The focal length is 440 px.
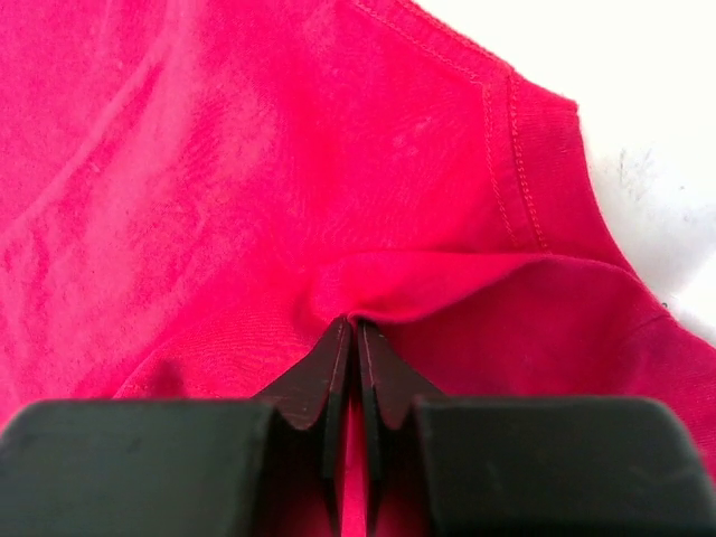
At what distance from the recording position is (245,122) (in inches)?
6.10

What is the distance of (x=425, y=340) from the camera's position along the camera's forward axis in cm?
14.1

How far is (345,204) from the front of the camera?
0.488 feet

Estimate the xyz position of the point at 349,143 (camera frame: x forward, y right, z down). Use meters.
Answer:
(0.150, -0.002, -0.042)

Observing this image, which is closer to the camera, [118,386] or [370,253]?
[370,253]

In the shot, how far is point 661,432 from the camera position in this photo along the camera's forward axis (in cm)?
3.1

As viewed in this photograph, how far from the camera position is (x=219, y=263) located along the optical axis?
16.1 cm

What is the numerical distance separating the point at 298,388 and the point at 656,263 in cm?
11.1

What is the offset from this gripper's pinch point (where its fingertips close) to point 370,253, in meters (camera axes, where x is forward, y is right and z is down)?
(-0.005, 0.008, -0.023)

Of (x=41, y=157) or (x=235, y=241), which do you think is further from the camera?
(x=41, y=157)

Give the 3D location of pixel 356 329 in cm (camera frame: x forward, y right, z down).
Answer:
(13.7, 0.0, 1.9)

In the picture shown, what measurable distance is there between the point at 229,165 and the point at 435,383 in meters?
0.104

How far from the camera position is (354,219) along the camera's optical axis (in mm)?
148

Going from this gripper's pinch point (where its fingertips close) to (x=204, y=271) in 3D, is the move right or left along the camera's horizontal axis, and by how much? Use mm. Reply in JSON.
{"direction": "left", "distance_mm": 53}

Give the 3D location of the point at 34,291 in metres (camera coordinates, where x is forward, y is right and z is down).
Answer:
(0.187, -0.138, 0.010)

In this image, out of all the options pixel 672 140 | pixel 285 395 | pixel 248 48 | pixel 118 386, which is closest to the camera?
pixel 285 395

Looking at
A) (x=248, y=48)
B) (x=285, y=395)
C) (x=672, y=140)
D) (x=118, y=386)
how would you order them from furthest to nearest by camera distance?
(x=118, y=386)
(x=248, y=48)
(x=672, y=140)
(x=285, y=395)

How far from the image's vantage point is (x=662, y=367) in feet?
0.412

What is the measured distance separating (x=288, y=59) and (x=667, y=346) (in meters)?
0.150

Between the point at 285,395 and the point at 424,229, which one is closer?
the point at 285,395

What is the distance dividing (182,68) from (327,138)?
62mm

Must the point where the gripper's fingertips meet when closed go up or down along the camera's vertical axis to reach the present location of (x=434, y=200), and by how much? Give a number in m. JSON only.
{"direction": "up", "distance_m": 0.040}

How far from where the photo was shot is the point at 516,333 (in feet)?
0.445

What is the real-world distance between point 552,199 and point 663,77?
46 millimetres

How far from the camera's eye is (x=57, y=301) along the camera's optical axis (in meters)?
0.184

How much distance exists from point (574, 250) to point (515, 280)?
0.020 metres

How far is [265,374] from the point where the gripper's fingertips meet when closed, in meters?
0.036
